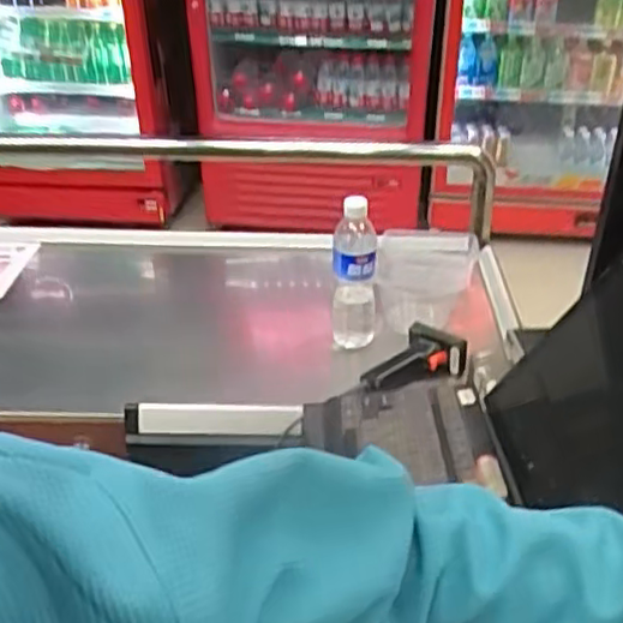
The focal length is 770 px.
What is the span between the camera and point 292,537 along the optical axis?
30.6cm

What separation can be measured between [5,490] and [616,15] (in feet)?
9.051

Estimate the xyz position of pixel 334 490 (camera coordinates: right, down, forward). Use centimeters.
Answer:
(1.0, 7.7, 32.4)

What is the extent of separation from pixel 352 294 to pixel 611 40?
199.6 centimetres

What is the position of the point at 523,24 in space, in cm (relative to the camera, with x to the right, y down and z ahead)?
(72.4, -96.8, 265.7)

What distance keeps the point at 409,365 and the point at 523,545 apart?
2.405 feet

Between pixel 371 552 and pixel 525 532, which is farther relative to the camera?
pixel 525 532

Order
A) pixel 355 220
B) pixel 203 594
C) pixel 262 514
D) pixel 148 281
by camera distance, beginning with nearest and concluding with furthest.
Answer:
1. pixel 203 594
2. pixel 262 514
3. pixel 355 220
4. pixel 148 281

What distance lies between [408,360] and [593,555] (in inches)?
28.71

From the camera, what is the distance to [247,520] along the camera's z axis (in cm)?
28.4

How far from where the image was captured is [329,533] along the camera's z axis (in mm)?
319

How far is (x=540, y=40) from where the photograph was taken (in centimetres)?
266.7

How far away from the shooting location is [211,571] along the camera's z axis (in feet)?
0.821

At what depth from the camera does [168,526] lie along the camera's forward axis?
0.244 meters

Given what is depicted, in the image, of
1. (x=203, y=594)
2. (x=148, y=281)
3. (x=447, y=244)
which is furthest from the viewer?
(x=148, y=281)

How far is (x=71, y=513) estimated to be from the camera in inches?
9.08

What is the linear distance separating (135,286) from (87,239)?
3.078 feet

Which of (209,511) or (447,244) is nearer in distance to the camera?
(209,511)

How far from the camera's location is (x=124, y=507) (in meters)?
0.243

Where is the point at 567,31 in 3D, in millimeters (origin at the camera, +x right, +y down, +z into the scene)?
(863, -936, 2624)

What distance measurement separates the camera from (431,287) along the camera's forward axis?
3.980 feet

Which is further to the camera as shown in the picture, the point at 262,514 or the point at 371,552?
the point at 371,552

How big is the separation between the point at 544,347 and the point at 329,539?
43.1 centimetres
